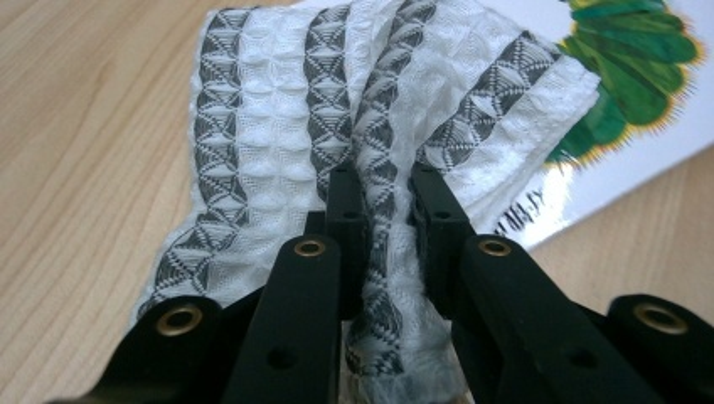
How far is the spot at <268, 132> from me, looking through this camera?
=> Roughly 12.3 centimetres.
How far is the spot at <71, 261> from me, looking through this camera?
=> Roughly 11.9 centimetres.
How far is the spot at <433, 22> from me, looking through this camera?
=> Roughly 11.6 centimetres.
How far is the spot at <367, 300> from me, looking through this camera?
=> Roughly 8.6 centimetres.
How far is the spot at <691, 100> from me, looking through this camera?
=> Roughly 12.7 centimetres.
